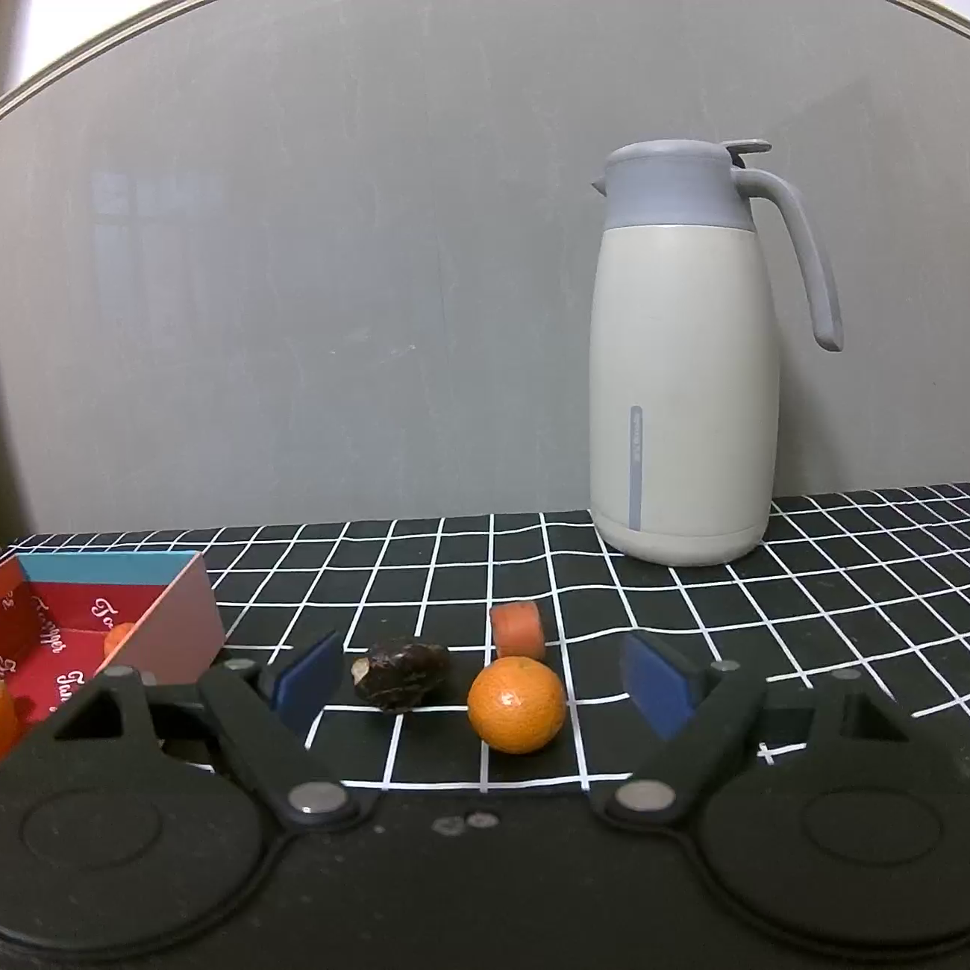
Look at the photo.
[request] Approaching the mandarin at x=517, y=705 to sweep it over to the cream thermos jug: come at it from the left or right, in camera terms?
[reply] left
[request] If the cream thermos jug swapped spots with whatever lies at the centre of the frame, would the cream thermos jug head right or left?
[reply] left
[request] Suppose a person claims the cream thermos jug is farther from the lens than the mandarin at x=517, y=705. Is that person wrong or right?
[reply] right
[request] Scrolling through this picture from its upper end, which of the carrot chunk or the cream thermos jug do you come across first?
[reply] the cream thermos jug
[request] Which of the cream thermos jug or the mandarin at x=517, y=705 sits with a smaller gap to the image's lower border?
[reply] the mandarin
